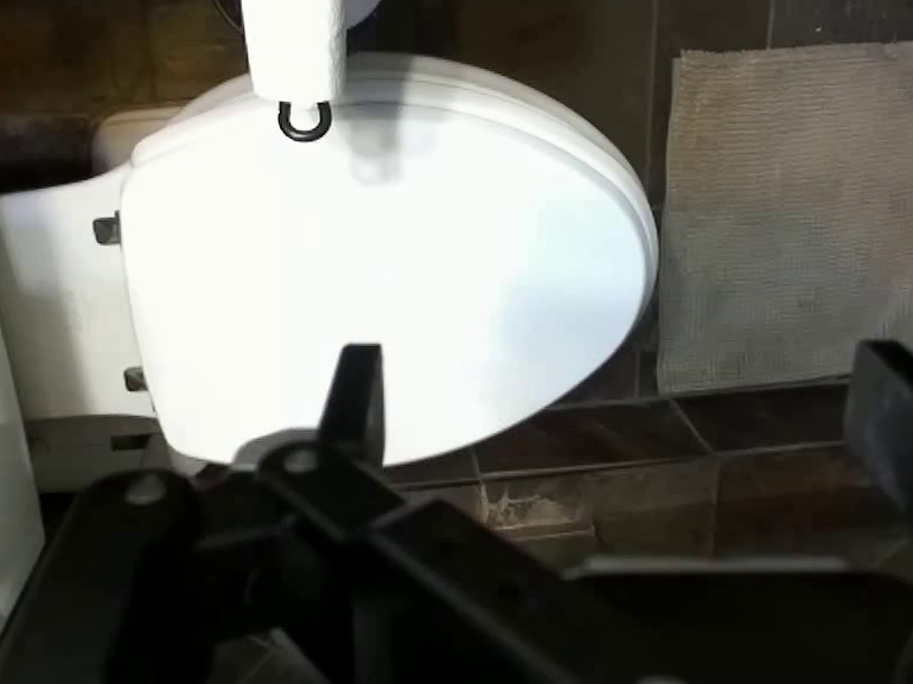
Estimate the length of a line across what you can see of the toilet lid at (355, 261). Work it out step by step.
True size ~ 43.8 cm
Edge pixels: (135, 326), (639, 179)
Size in the image = sqrt((639 - 135)**2 + (326 - 179)**2) = 525 px
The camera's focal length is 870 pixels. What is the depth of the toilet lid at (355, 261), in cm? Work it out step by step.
Depth = focal length * true size / size in the image = 870 * 43.8 / 525 = 72.6 cm
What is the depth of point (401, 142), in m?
0.67
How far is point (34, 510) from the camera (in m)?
0.81
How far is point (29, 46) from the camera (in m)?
1.02
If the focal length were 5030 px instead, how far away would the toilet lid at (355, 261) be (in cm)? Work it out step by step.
Depth = focal length * true size / size in the image = 5030 * 43.8 / 525 = 419.6 cm
